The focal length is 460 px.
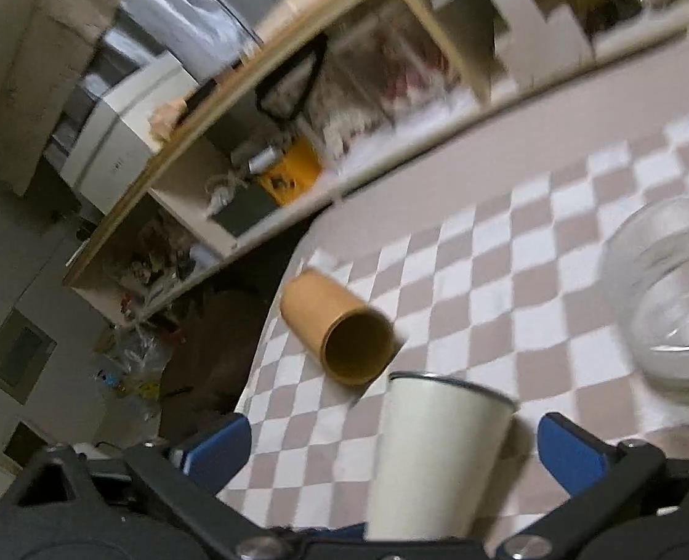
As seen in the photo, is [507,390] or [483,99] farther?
[483,99]

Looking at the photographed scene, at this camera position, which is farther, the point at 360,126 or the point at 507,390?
the point at 360,126

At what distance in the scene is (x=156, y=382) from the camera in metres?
1.374

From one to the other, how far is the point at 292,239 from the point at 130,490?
0.982 metres

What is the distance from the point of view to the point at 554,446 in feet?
0.361

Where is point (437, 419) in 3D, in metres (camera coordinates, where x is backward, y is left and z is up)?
(-0.218, -0.045, -0.069)

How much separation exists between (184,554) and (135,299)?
160.0 centimetres

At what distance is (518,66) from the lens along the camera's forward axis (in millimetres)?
591

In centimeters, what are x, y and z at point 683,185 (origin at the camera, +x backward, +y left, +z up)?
(-27.5, -25.5, 7.7)

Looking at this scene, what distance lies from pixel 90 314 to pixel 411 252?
88.35 inches

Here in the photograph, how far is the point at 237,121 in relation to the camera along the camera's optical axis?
1106 millimetres

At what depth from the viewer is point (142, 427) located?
1.393 meters

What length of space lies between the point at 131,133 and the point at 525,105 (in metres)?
0.756

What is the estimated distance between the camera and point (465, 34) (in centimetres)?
66.1

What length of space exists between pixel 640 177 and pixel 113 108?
36.14 inches

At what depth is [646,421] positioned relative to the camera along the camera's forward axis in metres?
0.210

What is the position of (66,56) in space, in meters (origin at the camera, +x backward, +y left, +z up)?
(-1.063, 0.841, 0.662)

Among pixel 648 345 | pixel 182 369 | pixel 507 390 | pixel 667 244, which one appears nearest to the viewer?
pixel 648 345

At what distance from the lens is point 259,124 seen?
1094 mm

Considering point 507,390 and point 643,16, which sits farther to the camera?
point 643,16

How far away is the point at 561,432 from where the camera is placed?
0.349ft

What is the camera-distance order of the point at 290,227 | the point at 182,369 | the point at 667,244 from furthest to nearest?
the point at 182,369
the point at 290,227
the point at 667,244

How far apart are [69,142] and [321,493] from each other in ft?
4.937
